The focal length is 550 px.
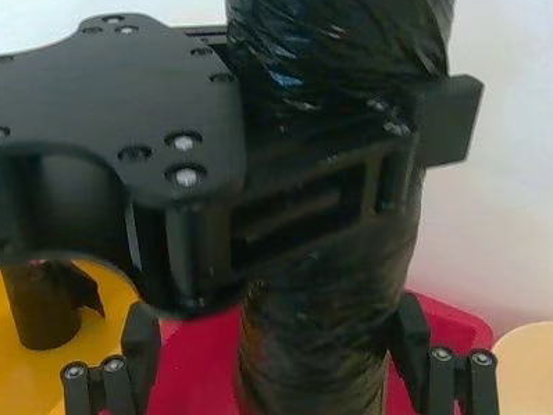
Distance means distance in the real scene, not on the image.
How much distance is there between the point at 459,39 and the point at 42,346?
1.178 feet

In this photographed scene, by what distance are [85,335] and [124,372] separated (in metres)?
0.324

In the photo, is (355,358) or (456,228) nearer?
(355,358)

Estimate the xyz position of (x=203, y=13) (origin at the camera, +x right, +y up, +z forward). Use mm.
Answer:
(-50, 132, 364)

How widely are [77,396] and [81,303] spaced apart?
0.331 m

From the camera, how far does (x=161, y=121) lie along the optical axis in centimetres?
10.6

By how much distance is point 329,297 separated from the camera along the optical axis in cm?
13.1

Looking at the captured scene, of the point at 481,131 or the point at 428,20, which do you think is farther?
the point at 481,131

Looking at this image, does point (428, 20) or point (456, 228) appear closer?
point (428, 20)

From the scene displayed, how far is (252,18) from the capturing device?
106 millimetres

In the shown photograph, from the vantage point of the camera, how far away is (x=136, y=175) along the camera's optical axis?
92 millimetres

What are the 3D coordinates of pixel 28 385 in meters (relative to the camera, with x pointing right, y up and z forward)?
(-0.179, -0.128, 0.386)

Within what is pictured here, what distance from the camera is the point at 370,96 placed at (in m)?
0.110

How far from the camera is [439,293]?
0.398 meters

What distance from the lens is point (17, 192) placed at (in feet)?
0.336

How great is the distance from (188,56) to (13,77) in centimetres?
4.1

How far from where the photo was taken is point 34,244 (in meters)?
0.110

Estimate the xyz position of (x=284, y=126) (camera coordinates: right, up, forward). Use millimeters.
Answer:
(1, 16, 106)

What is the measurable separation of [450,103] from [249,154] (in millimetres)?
43

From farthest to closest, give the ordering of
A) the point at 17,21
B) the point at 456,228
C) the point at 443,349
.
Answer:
the point at 17,21 → the point at 456,228 → the point at 443,349

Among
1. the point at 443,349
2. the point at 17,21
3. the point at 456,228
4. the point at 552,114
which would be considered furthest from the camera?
the point at 17,21

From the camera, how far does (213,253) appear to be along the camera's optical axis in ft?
0.315

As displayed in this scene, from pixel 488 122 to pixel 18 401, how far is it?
1.179ft
